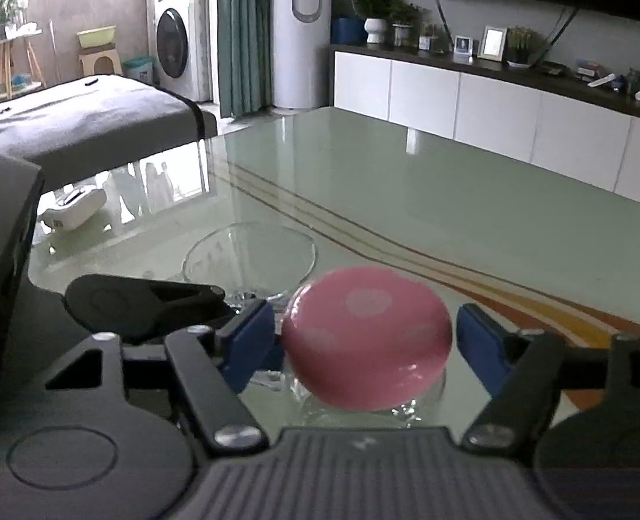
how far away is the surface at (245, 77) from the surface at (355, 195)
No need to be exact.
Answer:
214 centimeters
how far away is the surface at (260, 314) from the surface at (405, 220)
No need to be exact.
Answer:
37 centimeters
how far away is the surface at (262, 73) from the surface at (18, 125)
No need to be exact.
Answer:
167 centimeters
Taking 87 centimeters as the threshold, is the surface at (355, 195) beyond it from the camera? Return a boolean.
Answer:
false
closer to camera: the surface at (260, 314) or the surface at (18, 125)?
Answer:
the surface at (260, 314)
